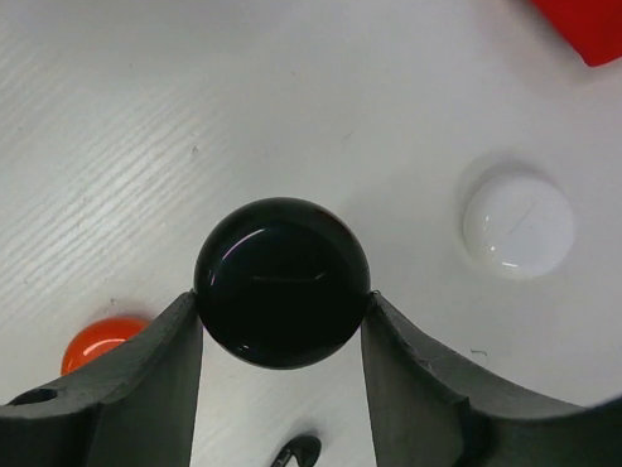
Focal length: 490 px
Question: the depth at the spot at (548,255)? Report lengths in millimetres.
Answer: Somewhere near 221 millimetres.

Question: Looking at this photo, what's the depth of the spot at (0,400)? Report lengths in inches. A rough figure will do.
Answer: 9 inches from the camera.

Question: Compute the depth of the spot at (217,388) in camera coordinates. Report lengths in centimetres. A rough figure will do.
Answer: Somewhere near 23 centimetres.

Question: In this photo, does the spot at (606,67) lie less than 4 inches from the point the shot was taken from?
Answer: No

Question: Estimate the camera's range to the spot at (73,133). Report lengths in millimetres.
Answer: It's about 223 millimetres away.

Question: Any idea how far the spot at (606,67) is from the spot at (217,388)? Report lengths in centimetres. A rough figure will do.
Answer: Roughly 24 centimetres in a straight line.

